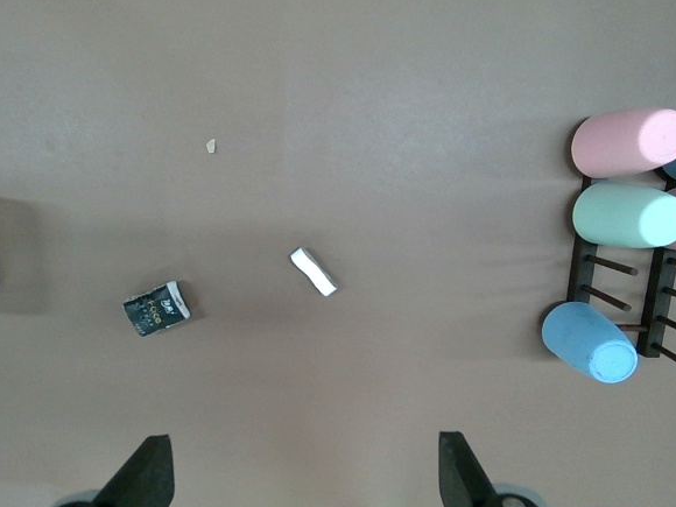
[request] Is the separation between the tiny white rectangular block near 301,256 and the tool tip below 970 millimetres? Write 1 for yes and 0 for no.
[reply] 1
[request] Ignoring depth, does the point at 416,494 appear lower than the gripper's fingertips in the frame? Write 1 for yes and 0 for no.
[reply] 1
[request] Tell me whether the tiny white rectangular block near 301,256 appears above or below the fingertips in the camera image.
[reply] above
